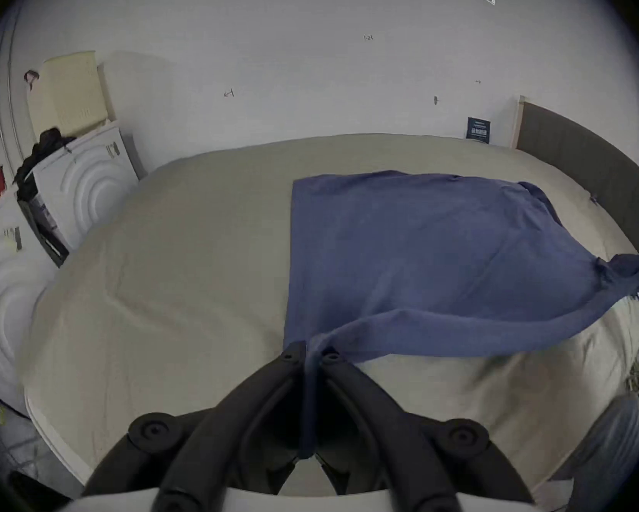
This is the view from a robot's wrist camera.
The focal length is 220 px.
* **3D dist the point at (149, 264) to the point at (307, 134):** 34.7 inches
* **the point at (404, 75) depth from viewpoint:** 28.6 inches
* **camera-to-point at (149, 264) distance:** 12.6 inches
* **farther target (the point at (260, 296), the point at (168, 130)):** the point at (168, 130)
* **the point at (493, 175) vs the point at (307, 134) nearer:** the point at (493, 175)
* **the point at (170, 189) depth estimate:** 22.9 inches
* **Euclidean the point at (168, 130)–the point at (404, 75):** 46.7 inches
